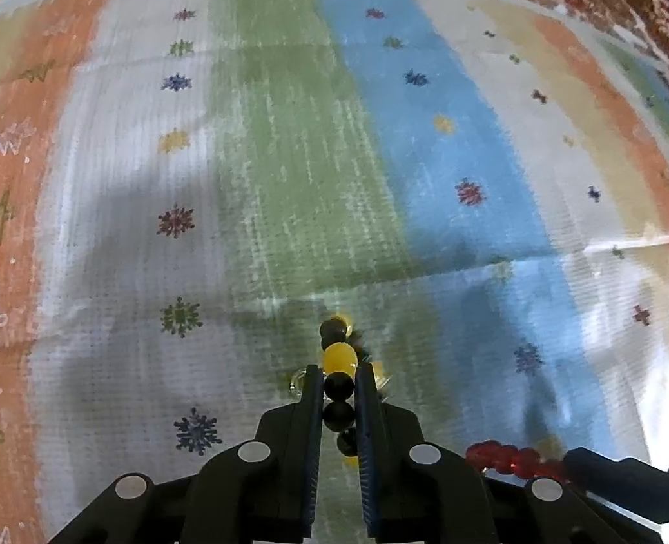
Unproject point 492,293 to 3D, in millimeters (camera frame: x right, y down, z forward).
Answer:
(97, 13, 230)

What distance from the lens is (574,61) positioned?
411 mm

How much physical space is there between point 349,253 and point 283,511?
0.168 meters

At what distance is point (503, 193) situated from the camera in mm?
265

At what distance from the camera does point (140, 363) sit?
17.6cm

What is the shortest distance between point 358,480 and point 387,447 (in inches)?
4.53

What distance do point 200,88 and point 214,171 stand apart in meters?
0.080

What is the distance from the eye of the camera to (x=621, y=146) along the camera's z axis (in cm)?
34.5

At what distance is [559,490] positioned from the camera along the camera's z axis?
61 mm

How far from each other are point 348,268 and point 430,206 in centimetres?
7.2

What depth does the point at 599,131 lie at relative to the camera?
13.54 inches

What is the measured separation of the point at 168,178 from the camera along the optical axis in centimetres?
22.0

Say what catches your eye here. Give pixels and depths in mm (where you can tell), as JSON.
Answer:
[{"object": "red beads", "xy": [505, 457]}, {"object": "striped tablecloth", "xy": [267, 115], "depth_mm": 253}]

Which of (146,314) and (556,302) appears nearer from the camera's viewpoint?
(146,314)

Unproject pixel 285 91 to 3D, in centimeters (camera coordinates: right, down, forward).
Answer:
(-3.5, -13.0, 26.5)

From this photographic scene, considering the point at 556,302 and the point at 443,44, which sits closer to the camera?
the point at 556,302

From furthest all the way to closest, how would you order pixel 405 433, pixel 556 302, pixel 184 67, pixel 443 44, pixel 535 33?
pixel 535 33 → pixel 443 44 → pixel 184 67 → pixel 556 302 → pixel 405 433

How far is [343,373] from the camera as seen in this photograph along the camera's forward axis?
4.65 inches
